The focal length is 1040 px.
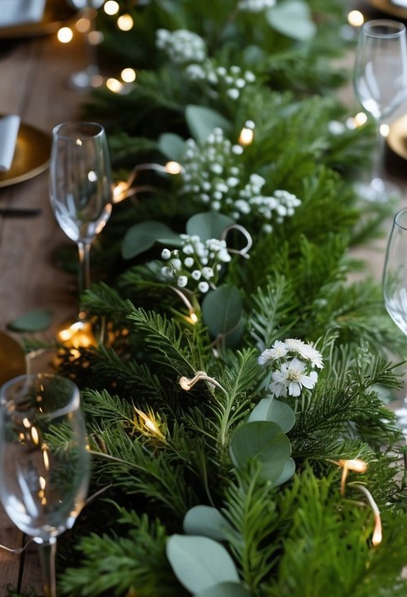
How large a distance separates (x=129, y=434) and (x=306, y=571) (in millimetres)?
298

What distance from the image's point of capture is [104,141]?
120cm

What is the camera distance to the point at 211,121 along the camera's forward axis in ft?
5.12

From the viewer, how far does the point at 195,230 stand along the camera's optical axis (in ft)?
4.17

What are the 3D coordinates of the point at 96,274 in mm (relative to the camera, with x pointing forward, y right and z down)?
(1408, -143, -32)

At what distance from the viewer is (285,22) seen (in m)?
1.92

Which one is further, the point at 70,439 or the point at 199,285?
the point at 199,285

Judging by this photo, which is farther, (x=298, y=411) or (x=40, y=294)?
(x=40, y=294)

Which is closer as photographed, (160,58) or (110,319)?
(110,319)

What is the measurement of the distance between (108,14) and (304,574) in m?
1.60

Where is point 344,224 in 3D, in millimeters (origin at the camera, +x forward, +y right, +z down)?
(1371, 186, -98)

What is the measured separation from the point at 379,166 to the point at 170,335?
66cm

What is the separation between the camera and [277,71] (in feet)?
6.12

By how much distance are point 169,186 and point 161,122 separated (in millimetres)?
215

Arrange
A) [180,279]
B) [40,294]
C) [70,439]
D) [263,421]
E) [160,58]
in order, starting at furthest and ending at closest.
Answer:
[160,58], [40,294], [180,279], [263,421], [70,439]

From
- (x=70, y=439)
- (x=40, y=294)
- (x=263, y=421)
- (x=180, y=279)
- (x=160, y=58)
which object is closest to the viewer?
(x=70, y=439)

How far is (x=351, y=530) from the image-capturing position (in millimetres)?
824

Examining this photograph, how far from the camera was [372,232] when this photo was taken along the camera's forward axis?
1.47 m

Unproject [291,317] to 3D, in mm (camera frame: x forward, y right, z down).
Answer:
(1195, 101, 22)

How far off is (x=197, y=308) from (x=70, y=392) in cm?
38

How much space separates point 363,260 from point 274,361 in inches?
18.0

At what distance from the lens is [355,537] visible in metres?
0.81

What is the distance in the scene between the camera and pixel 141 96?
1714 millimetres
